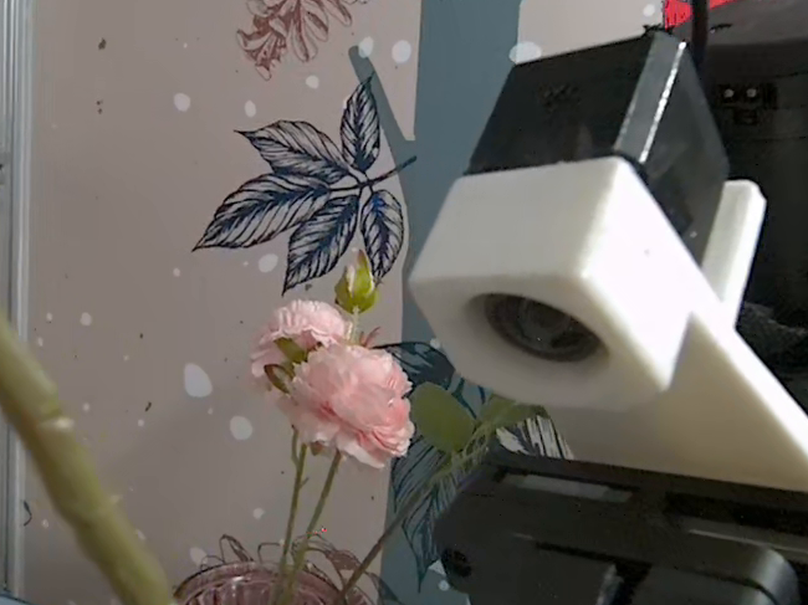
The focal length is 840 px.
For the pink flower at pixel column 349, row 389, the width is 7.0 cm.
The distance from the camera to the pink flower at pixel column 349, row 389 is 45.9 cm.
